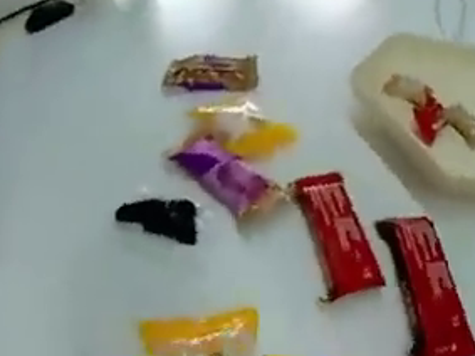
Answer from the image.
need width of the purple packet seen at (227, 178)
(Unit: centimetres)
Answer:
2.8
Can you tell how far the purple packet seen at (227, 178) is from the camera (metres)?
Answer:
0.214
